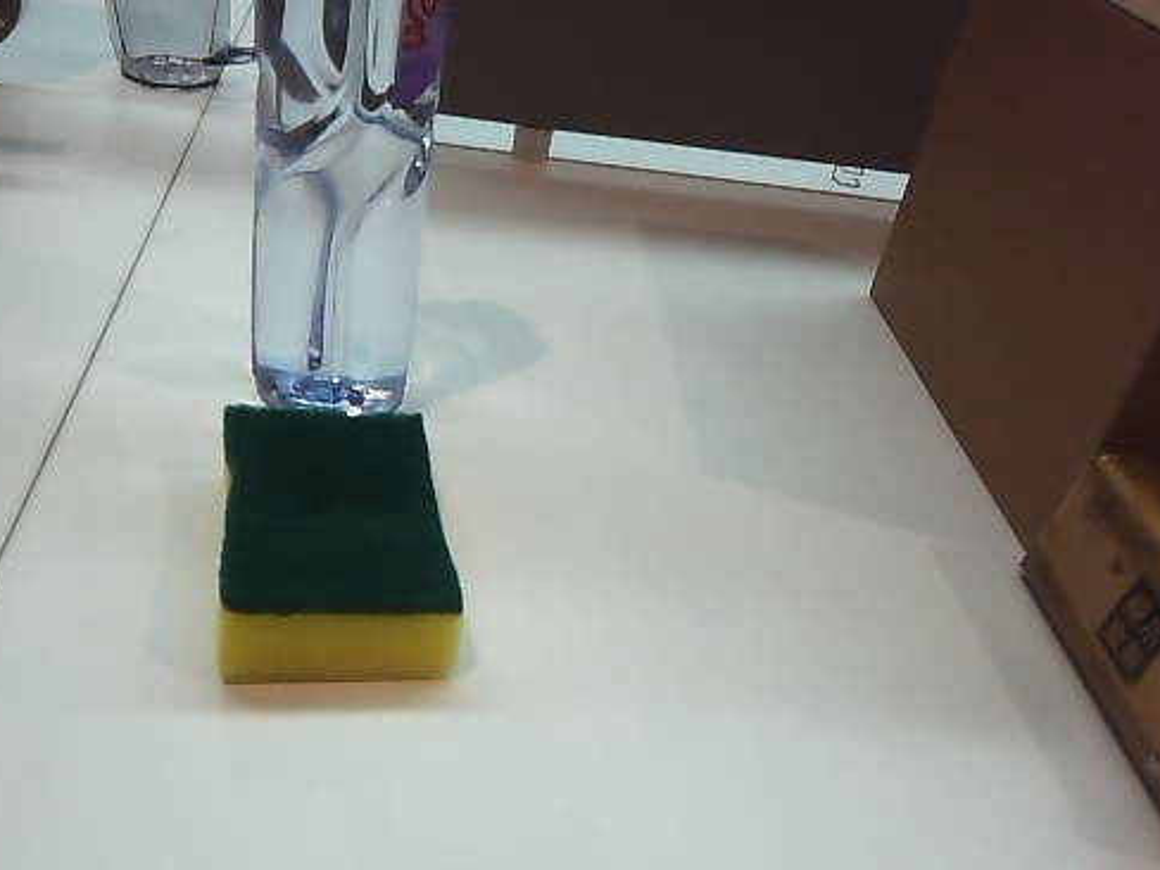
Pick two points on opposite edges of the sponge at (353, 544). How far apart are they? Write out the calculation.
True span ≈ 6.7 cm
Opposite edges: (224, 544), (445, 544)
Span in pixels = 445 - 224 = 221 px
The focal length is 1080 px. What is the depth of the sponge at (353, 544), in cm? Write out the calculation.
Distance from the camera = focal length * true span / span in pixels = 1080 * 6.7 / 221 = 32.7 cm
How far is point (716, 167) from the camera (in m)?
0.703
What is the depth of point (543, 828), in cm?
29.2
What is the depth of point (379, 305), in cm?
40.3
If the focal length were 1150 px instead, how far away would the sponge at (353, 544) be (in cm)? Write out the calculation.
Distance from the camera = focal length * true span / span in pixels = 1150 * 6.7 / 221 = 34.9 cm
